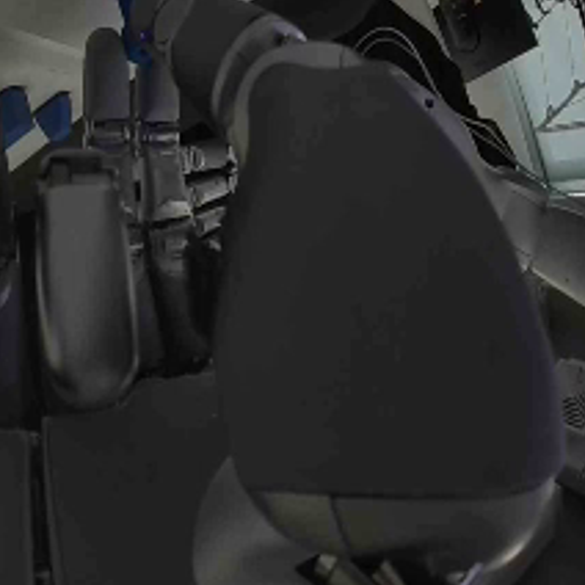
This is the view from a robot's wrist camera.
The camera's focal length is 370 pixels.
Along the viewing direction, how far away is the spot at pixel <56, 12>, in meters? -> 0.098 meters
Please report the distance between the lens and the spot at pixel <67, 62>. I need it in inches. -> 5.5 inches
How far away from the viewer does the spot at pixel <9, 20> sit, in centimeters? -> 8.7 centimeters
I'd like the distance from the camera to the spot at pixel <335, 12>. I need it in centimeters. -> 37.4 centimeters
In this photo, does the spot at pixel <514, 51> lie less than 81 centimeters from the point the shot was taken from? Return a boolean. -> False
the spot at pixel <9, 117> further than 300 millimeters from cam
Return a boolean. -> False
